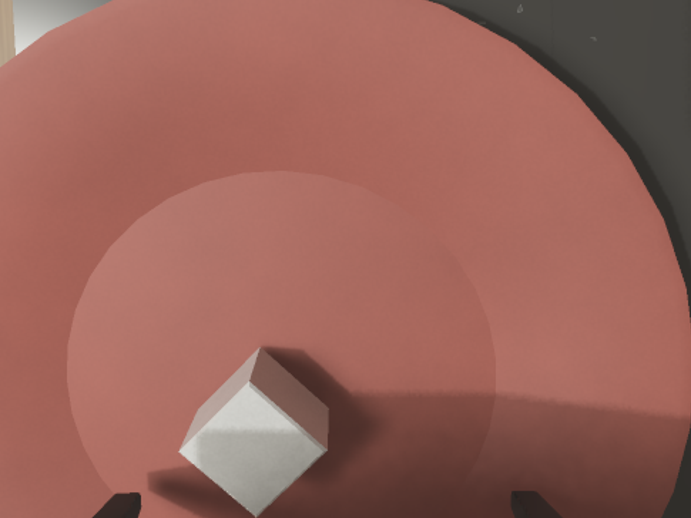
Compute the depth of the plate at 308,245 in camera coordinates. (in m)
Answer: 0.171 metres
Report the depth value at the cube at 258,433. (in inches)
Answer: 6.1 inches
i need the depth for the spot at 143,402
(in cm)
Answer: 17.9 centimetres
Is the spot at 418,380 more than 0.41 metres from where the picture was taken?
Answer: no
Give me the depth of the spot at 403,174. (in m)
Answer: 0.165 metres
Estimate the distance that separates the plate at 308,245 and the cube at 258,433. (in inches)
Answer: 1.8 inches
